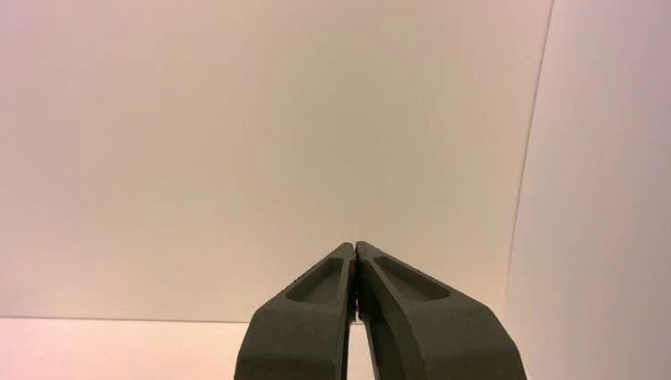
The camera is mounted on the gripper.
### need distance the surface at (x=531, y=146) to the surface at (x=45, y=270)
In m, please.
About 0.803 m.

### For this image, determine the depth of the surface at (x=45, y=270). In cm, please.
Approximately 63.5 cm.

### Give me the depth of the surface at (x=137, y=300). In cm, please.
Somewhere near 64.8 cm.

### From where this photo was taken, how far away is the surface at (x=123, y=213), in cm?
Looks like 59.1 cm.

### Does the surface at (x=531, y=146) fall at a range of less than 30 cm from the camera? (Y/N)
N

